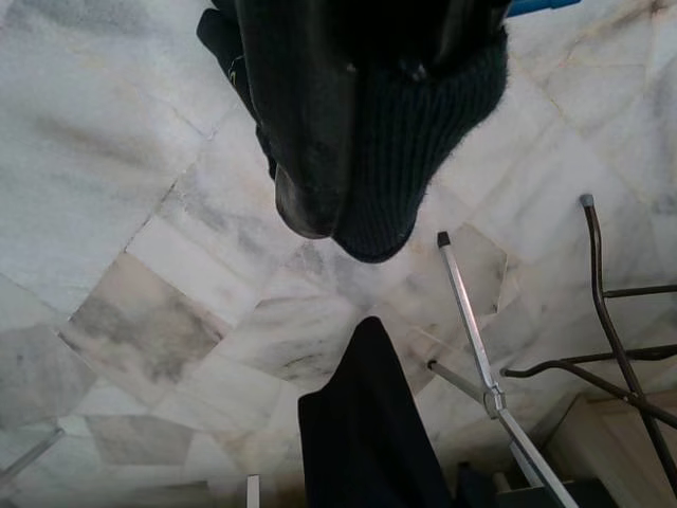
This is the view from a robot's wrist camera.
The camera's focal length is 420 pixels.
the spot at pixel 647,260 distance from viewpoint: 1.09 m
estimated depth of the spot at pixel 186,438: 1.21 m
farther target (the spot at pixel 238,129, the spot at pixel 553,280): the spot at pixel 553,280
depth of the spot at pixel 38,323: 0.90 m
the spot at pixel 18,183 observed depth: 0.74 m
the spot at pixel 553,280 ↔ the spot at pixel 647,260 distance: 0.26 m
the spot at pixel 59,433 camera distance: 1.10 m
